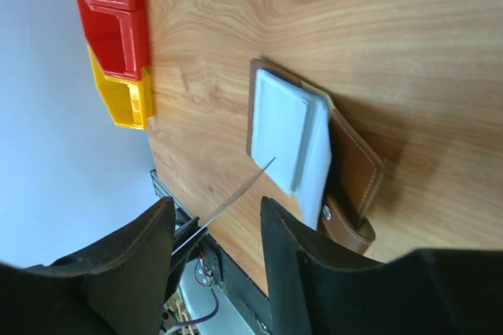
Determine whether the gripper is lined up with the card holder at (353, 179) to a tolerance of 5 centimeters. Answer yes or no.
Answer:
No.
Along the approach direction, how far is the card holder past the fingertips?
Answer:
2.5 centimeters.
